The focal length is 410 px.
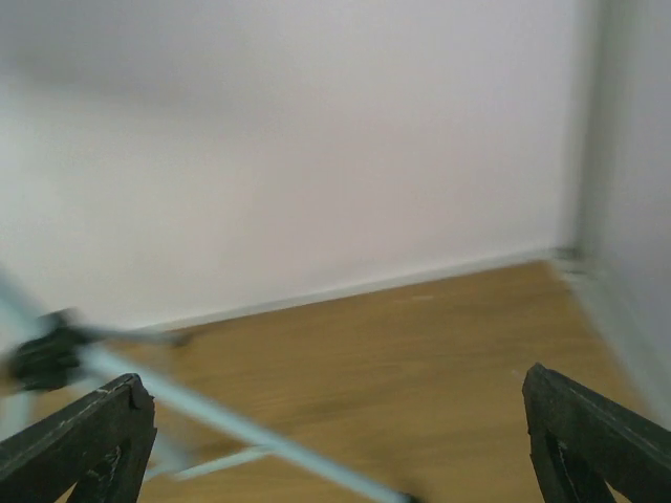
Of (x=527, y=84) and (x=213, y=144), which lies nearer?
(x=527, y=84)

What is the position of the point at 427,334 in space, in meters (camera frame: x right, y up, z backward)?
(0.111, -0.101, -0.507)

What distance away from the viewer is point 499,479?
0.36 m

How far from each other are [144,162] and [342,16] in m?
0.29

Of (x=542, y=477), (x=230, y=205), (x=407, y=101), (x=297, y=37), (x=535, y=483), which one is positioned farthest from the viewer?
(x=230, y=205)

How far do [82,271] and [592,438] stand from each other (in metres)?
0.69

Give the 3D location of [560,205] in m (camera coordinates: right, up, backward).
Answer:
(0.291, 0.062, -0.532)

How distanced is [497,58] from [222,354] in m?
0.50

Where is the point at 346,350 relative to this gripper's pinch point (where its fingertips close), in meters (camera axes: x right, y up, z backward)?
(0.011, -0.091, -0.428)

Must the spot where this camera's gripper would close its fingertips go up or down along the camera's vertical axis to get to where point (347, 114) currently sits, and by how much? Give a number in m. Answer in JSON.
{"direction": "up", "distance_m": 0.189}

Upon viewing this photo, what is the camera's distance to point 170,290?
0.64 meters

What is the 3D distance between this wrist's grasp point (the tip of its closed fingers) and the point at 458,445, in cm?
35.7

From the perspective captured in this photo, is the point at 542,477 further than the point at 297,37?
No

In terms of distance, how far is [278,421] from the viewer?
1.538ft

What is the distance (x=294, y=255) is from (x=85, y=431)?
0.52m

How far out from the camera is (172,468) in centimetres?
39.7

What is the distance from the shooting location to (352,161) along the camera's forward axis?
49.9 cm

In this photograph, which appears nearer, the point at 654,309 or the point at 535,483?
the point at 535,483

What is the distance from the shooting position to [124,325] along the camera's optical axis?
686 millimetres

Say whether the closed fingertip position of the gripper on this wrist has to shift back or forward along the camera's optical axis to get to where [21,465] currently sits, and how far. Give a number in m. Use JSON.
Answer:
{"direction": "back", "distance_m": 0.038}

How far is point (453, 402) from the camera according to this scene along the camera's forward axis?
0.43 metres

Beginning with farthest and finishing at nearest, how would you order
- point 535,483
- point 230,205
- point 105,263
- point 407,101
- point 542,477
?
point 105,263 → point 230,205 → point 407,101 → point 535,483 → point 542,477

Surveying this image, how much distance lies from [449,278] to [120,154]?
455mm

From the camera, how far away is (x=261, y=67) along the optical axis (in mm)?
432

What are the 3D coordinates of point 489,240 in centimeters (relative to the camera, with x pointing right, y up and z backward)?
(21.1, 1.8, -56.8)

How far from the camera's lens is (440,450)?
15.62 inches
